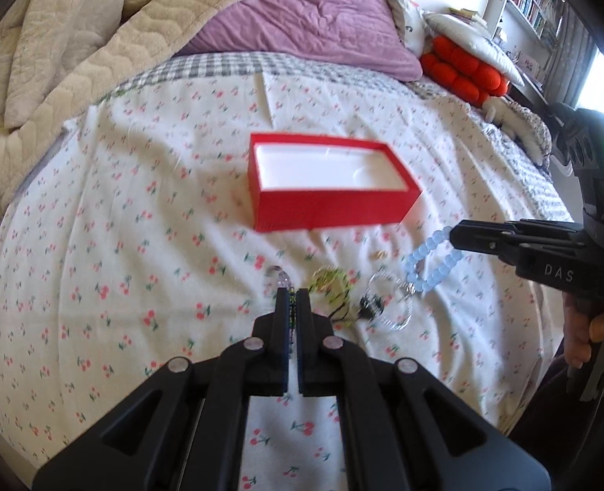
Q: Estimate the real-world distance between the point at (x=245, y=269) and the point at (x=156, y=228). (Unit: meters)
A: 0.099 meters
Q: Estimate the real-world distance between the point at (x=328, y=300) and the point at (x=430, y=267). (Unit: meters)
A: 0.133 meters
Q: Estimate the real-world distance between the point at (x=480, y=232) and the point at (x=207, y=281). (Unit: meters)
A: 0.218 meters
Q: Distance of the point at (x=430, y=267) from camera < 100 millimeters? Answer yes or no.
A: no
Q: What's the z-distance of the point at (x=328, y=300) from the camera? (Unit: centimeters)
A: 21.3 centimeters
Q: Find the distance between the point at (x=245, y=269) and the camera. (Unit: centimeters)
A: 20.5 centimeters
